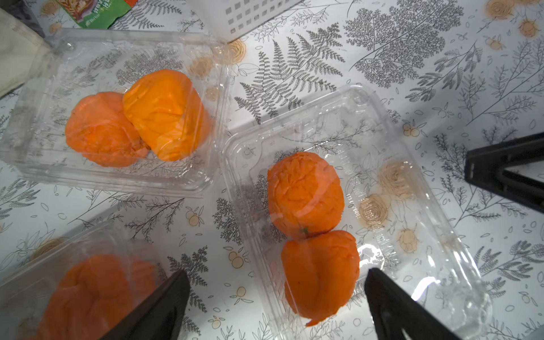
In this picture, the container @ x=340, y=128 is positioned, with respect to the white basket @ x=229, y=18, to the right.
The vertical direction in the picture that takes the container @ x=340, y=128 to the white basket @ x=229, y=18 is up.
